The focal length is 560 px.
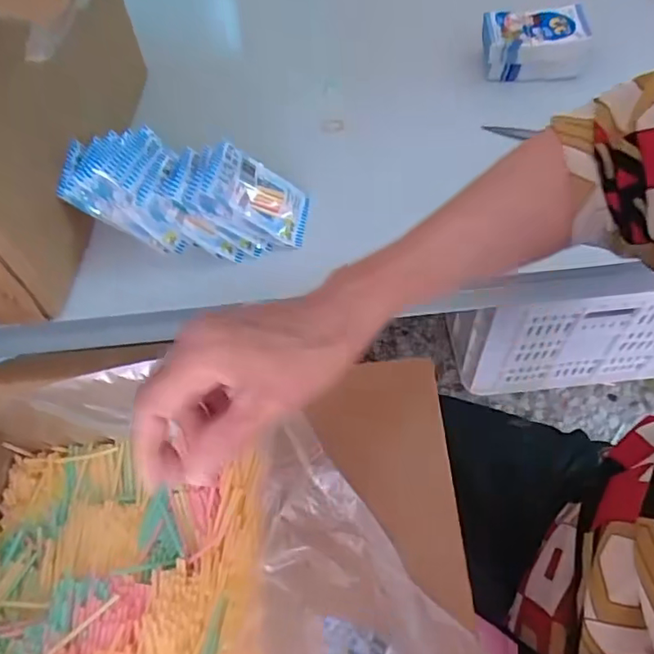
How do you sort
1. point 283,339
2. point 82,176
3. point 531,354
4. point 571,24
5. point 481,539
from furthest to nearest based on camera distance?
1. point 531,354
2. point 571,24
3. point 481,539
4. point 82,176
5. point 283,339

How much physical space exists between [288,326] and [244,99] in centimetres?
141.1

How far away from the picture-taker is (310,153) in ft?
6.123

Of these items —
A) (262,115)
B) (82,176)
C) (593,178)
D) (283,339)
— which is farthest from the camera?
(262,115)

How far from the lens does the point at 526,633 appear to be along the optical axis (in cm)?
39.8

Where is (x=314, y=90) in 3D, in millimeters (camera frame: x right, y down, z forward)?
(-38, -707, 1662)

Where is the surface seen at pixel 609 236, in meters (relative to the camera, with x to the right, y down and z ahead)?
(0.175, -0.056, 0.344)

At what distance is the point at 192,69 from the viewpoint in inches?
55.31

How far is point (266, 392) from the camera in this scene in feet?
0.877

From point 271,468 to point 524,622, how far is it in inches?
8.81

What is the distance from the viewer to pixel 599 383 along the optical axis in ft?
3.875

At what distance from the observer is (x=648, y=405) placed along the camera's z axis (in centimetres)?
115.3

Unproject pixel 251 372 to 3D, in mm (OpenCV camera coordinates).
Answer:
(-36, 21, 262)

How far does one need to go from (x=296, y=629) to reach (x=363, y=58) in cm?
158.8

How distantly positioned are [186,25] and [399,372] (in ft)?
3.946

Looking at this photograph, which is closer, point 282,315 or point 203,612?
point 282,315

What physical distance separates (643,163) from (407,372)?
202 millimetres

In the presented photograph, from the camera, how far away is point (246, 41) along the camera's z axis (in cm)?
134.3

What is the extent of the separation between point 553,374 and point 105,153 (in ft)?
3.143

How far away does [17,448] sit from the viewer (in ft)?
1.701

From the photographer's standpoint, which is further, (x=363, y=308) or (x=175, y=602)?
(x=175, y=602)

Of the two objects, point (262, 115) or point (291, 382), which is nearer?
point (291, 382)

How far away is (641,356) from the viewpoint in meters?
1.104
